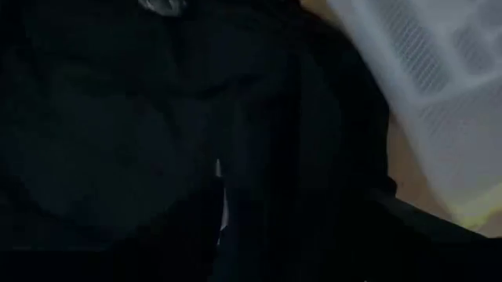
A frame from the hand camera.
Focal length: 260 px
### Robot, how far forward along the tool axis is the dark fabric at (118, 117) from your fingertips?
0.141 metres forward.

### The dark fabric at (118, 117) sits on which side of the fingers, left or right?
From what I can see, left.

